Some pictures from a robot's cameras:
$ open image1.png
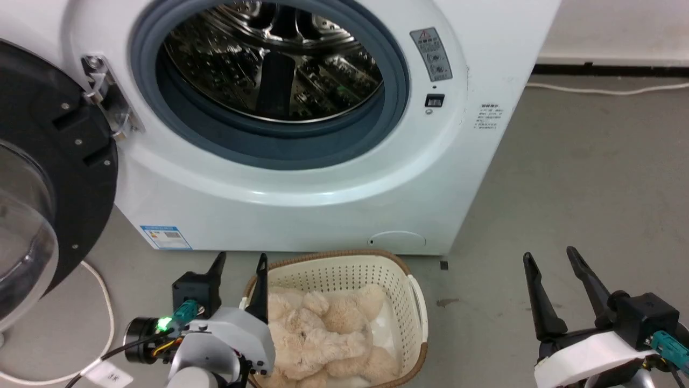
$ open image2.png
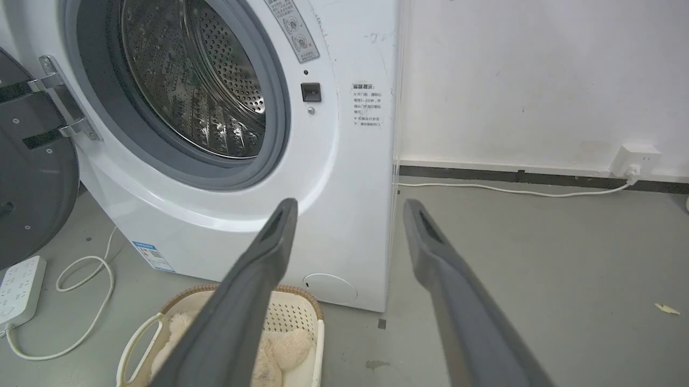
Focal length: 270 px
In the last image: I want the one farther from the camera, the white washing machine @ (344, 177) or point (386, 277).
point (386, 277)

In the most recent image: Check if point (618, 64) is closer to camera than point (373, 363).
no

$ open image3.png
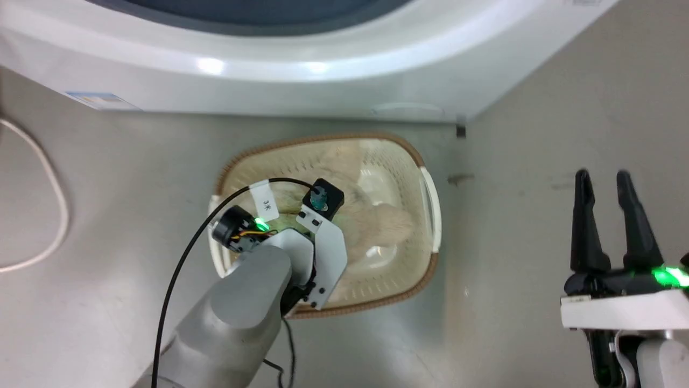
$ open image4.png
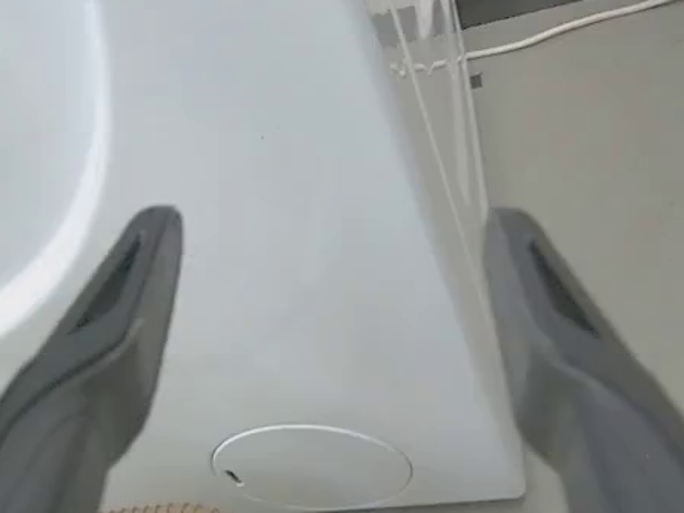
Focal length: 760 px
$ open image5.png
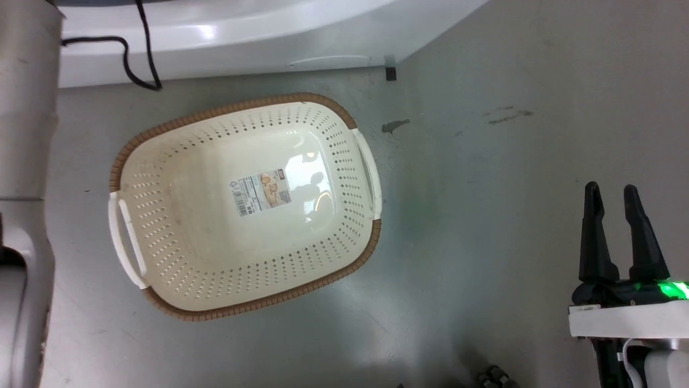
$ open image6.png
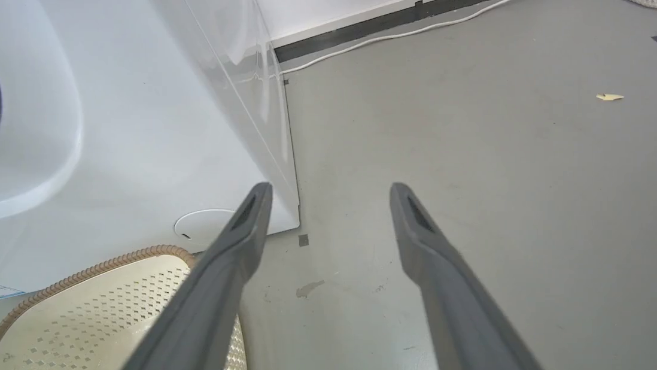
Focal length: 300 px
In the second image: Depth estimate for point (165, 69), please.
46.3 cm

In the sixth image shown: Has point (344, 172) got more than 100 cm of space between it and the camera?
no

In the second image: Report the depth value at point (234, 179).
42.7 cm

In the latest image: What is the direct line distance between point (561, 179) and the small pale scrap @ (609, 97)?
22.4 cm

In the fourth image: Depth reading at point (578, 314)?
9.2 cm

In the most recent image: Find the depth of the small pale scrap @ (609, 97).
53.2 cm

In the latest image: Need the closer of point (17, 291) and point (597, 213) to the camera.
point (597, 213)

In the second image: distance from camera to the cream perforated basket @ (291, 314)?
51.2 cm

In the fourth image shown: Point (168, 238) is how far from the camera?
10.2 cm

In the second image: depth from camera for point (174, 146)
49.6 cm

